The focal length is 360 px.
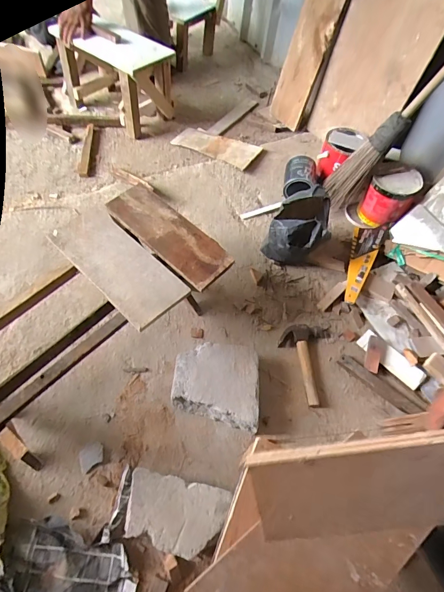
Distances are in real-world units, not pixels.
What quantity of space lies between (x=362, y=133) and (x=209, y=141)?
555mm

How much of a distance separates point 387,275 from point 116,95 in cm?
129.4

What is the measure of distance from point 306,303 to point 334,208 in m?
0.406

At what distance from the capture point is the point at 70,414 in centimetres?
83.3

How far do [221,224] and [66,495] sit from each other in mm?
832

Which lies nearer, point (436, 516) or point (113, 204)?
point (436, 516)

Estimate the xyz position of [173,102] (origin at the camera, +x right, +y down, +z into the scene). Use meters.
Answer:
(-0.189, -0.757, 1.415)

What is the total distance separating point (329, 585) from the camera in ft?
1.716

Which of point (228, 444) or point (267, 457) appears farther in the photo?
point (228, 444)

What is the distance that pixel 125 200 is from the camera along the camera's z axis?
91.9 centimetres

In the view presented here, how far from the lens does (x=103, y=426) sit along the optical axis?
2.728 ft

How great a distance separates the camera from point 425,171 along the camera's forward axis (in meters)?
1.297

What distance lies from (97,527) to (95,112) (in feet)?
4.702

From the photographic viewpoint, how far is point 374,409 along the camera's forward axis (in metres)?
0.878

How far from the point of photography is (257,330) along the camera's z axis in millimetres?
989

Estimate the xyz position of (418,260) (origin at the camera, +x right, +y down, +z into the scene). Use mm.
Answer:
(584, -105, 1075)

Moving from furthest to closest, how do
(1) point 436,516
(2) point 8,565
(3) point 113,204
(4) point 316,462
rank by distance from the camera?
(3) point 113,204, (2) point 8,565, (1) point 436,516, (4) point 316,462

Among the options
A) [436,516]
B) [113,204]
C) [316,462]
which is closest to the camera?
[316,462]

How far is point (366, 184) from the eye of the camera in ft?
3.814

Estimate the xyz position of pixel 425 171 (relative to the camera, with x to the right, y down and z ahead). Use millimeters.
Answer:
(730, -447, 1296)

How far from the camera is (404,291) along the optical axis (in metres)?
1.056

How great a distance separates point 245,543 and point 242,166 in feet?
3.692

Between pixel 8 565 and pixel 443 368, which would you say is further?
pixel 443 368
